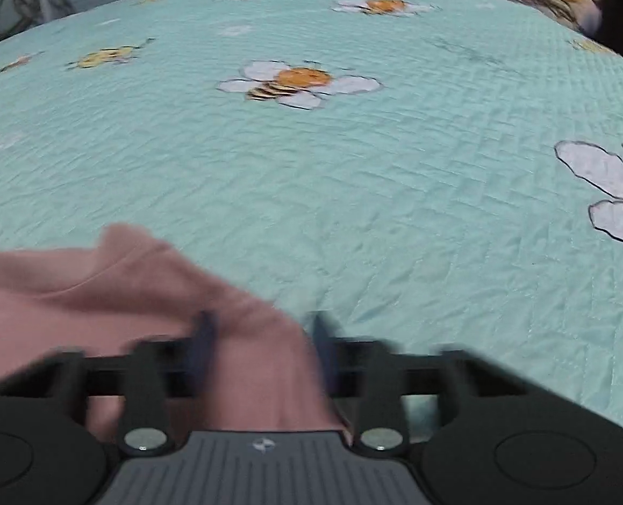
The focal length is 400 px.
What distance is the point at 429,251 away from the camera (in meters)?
0.184

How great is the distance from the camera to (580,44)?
0.460 metres

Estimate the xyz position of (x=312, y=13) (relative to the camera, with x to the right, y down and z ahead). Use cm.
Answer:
(0.9, -37.9, 55.7)

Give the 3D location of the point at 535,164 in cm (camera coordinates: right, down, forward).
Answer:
(15.1, -5.5, 23.3)

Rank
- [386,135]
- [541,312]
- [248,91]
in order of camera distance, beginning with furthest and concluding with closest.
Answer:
[248,91]
[386,135]
[541,312]

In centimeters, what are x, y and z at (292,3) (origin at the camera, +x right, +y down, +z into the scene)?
(-2.5, -45.2, 63.0)

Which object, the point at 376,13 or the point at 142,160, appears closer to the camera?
the point at 142,160

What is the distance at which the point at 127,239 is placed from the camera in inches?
5.77

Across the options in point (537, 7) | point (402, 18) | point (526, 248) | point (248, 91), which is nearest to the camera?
point (526, 248)

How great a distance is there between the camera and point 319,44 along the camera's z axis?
42.7 centimetres

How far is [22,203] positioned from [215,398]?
0.229 meters

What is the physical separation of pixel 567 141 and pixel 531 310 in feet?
0.586

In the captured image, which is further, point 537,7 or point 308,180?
point 537,7

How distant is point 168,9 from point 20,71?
13.66 inches

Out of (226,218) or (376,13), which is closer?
(226,218)

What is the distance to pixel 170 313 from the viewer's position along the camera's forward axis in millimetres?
137

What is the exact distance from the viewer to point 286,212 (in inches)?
8.19

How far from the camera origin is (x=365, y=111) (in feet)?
0.954

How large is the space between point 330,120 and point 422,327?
0.183 m

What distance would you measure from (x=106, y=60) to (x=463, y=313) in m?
0.568

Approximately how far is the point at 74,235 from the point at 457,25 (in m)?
0.558

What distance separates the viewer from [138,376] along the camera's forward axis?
0.076m

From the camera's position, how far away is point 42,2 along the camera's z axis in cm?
150.1
